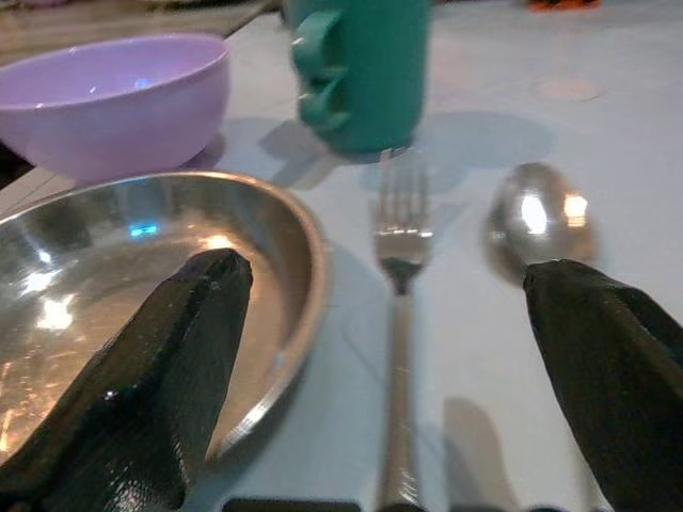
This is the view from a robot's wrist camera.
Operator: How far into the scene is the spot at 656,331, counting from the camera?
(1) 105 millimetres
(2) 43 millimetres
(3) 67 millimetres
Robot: 3
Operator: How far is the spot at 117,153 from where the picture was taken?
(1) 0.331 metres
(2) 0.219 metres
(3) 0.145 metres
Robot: 2
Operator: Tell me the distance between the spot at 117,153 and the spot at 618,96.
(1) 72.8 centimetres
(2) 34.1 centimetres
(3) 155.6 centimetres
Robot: 2
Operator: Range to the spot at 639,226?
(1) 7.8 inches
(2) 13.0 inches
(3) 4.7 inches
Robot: 1
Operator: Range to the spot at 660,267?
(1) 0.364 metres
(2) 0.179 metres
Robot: 2
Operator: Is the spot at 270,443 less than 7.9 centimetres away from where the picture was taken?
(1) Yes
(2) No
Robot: 2
